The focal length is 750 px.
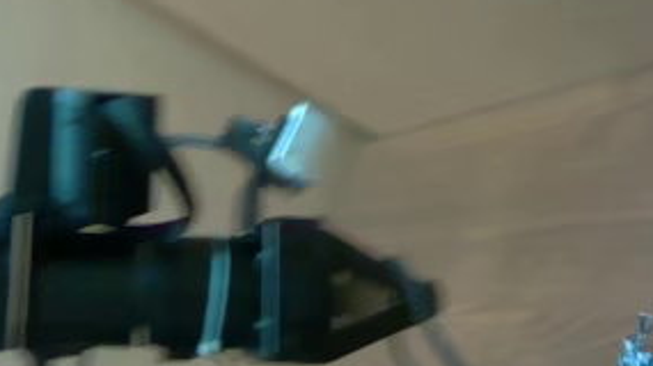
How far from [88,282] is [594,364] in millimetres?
471

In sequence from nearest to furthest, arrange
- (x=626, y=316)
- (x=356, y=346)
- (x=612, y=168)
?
1. (x=356, y=346)
2. (x=626, y=316)
3. (x=612, y=168)

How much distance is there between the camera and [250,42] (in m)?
1.02

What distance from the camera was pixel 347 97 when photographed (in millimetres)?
1063

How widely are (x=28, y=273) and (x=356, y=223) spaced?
0.80 meters

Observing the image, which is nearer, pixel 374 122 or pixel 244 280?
pixel 244 280

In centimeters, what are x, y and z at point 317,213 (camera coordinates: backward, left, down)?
(-119.7, 1.7, 4.7)

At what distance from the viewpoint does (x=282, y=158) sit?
0.38 meters

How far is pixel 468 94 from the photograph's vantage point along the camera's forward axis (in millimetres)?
924

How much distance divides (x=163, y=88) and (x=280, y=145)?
0.73 meters

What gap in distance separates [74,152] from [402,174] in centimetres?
76.4

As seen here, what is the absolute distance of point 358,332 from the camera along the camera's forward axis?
1.242 feet

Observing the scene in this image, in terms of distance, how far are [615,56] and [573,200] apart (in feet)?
0.48

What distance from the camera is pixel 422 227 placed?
0.96 m

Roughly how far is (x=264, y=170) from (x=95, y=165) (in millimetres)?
88

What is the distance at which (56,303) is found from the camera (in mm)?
334

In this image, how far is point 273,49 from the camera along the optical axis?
1.01m

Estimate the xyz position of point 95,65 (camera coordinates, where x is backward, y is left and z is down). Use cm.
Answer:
(-102.6, 33.0, -16.8)

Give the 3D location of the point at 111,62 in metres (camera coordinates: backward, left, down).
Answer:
(-1.037, 0.310, -0.173)

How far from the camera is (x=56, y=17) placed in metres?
1.00

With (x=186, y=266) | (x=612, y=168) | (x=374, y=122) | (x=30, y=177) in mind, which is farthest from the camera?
(x=374, y=122)

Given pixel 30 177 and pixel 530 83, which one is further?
pixel 530 83

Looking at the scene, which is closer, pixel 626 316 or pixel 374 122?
pixel 626 316
